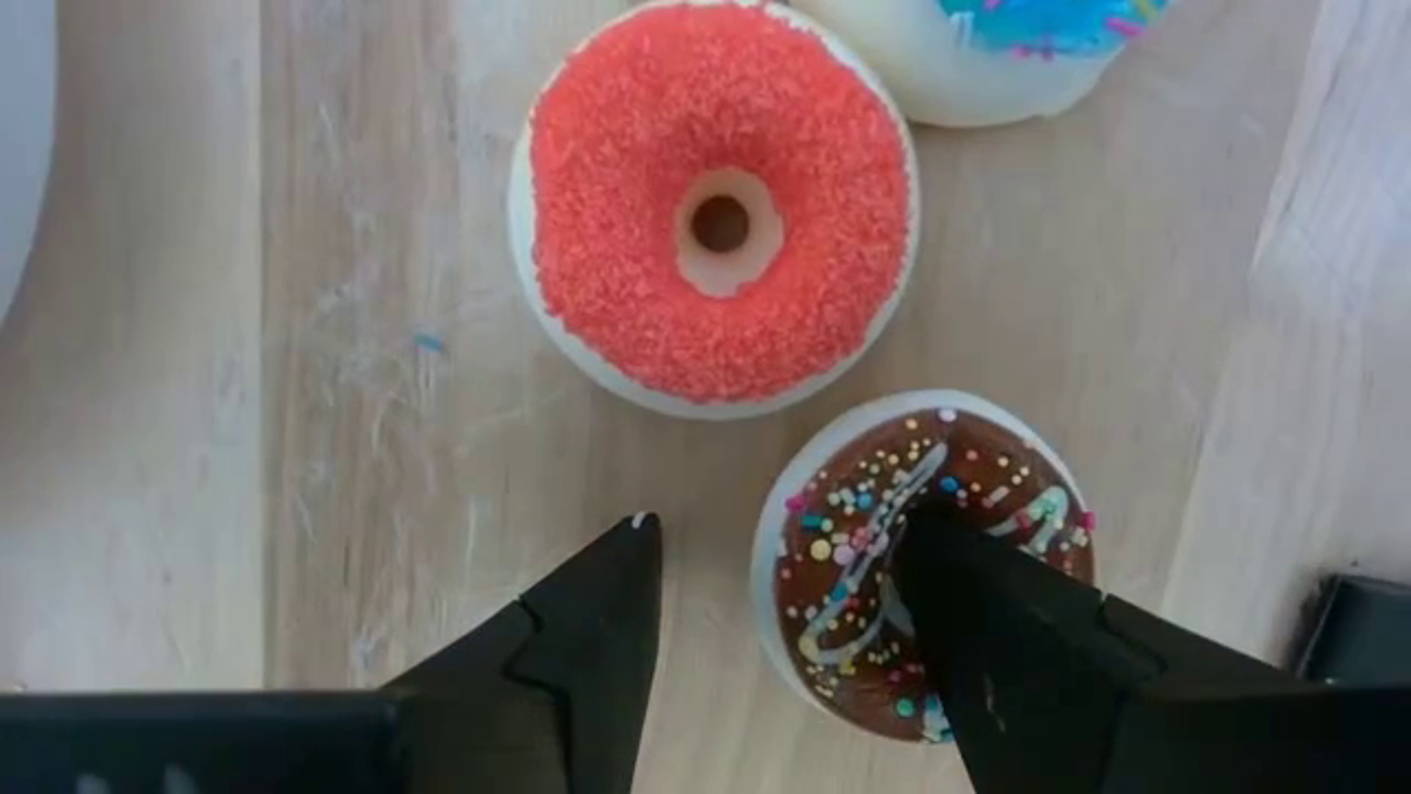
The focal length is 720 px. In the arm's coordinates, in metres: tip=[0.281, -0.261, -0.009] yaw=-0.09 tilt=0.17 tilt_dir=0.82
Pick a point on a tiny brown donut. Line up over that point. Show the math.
Tiny brown donut: at (847, 570)
Spot straight below the gripper: (777, 528)
Offset right in the image ≈ 0.005 m
Offset up in the image ≈ 0.002 m
Image right, in the arm's axes = (cos(yaw), sin(yaw)) = (cos(-0.09), sin(-0.09)) = (0.996, -0.090)
Image up, in the arm's axes = (-sin(yaw), cos(yaw)) = (0.090, 0.996)
Move = offset right × image right + offset up × image up = 0.005 × (0.996, -0.090) + 0.002 × (0.090, 0.996) = (0.005, 0.002) m
Goal = tip + move = (0.281, -0.261) + (0.005, 0.002) = (0.286, -0.259) m
Length of the move = √(0.005² + 0.002²) = 0.005 m
Lined up before the move (within 0.02 m)? 0.005 < 0.02, so yes
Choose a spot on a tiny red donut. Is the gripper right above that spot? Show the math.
Tiny red donut: at (717, 204)
Spot straight below the gripper: (777, 528)
Offset right in the image ≈ -0.011 m
Offset up in the image ≈ 0.047 m
Image right, in the arm's axes = (cos(yaw), sin(yaw)) = (cos(-0.09), sin(-0.09)) = (0.996, -0.090)
Image up, in the arm's axes = (-sin(yaw), cos(yaw)) = (0.090, 0.996)
Move = offset right × image right + offset up × image up = -0.011 × (0.996, -0.090) + 0.047 × (0.090, 0.996) = (-0.007, 0.048) m
Goal = tip + move = (0.281, -0.261) + (-0.007, 0.048) = (0.274, -0.213) m
Length of the move = √((-0.007)² + 0.048²) = 0.049 m
Lined up (within 0.02 m)? 0.049 ≥ 0.02, so no
